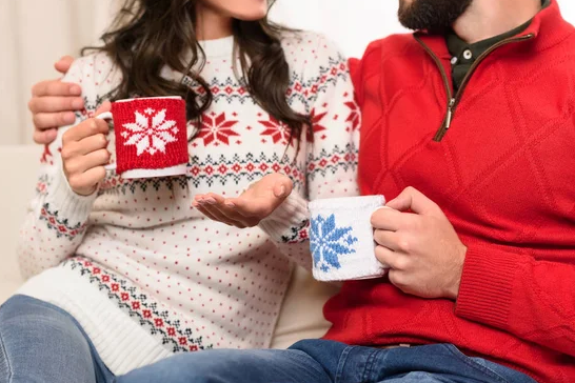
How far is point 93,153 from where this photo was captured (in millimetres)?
1209

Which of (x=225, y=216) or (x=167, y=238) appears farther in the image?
(x=167, y=238)

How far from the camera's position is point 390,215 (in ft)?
3.46

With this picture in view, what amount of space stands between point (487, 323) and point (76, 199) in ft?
2.26

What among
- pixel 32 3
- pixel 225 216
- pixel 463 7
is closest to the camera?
pixel 225 216

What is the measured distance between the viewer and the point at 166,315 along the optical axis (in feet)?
4.15

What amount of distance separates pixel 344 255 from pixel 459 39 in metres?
0.48

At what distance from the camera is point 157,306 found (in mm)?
1269

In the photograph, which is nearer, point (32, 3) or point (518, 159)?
point (518, 159)

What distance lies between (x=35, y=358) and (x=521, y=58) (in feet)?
2.85

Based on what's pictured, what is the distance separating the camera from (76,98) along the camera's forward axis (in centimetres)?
140

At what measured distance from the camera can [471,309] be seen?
3.60 ft

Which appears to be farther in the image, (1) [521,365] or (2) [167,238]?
(2) [167,238]

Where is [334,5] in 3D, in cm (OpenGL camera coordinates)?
(12, 46, -188)

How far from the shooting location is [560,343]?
108 centimetres

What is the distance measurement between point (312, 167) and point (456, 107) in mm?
305

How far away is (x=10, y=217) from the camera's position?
1729 millimetres

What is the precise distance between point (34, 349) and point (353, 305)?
52 centimetres

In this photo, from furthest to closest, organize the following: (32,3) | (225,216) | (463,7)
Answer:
(32,3)
(463,7)
(225,216)

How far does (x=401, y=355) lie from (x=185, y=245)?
1.44 feet

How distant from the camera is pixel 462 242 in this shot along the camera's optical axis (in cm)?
118

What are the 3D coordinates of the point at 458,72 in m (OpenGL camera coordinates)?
(0.28, 0.20, -1.24)

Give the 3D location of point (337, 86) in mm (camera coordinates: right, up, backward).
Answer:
(94, 196, -1411)
